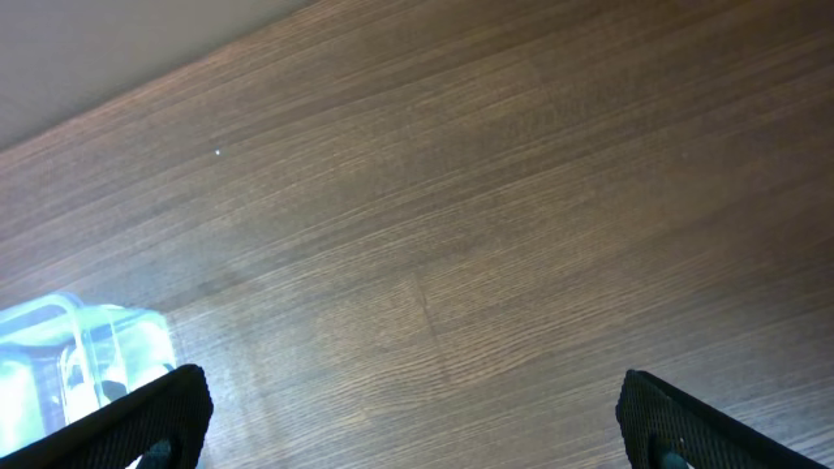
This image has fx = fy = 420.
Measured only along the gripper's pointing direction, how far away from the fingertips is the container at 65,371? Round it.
Still 0.22 m.

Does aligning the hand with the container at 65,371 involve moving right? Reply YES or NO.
NO

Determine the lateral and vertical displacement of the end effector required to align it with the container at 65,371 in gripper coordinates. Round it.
Go 0.32 m to the left and 0.20 m down.

